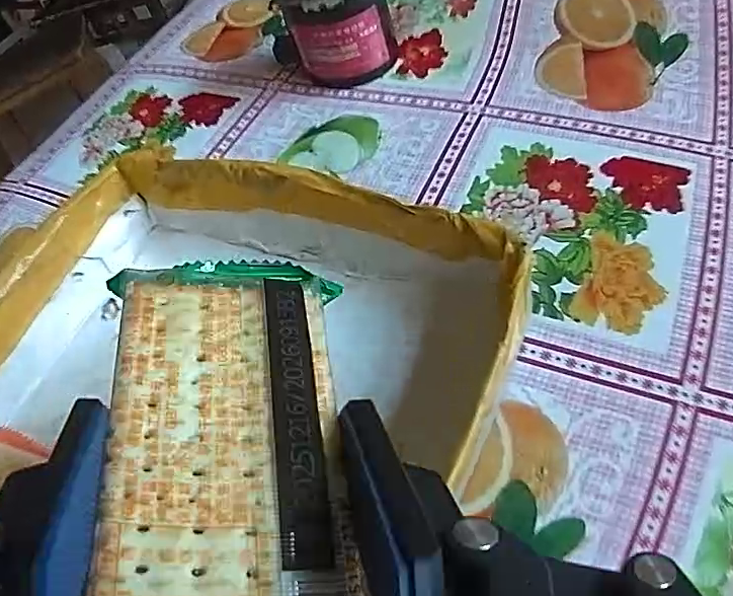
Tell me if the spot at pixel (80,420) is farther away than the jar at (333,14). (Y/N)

N.

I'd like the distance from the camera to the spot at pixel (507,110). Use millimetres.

287 millimetres.

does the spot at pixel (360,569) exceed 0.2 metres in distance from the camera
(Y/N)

N.

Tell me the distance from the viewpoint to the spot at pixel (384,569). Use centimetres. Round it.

8 centimetres.

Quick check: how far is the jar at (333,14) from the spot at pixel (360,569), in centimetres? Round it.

27 centimetres.

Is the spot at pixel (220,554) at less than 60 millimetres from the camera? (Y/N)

N.

